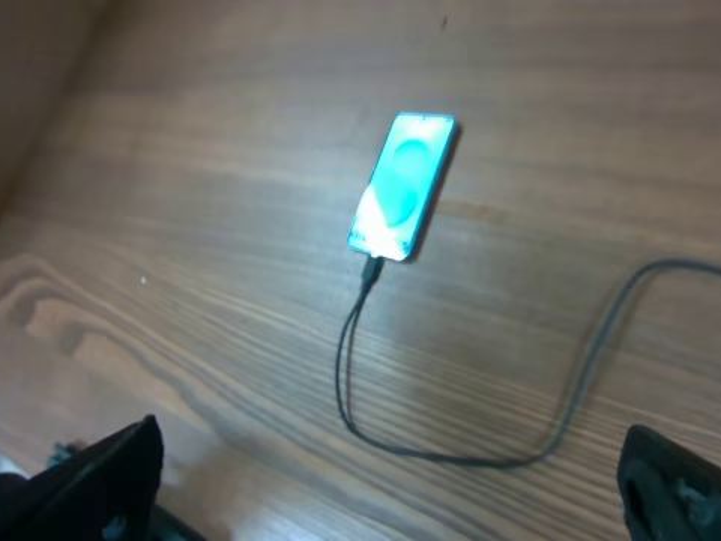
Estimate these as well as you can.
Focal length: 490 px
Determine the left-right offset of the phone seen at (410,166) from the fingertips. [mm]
17 millimetres right
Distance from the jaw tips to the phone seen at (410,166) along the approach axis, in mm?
393 millimetres
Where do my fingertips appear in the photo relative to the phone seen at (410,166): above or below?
below
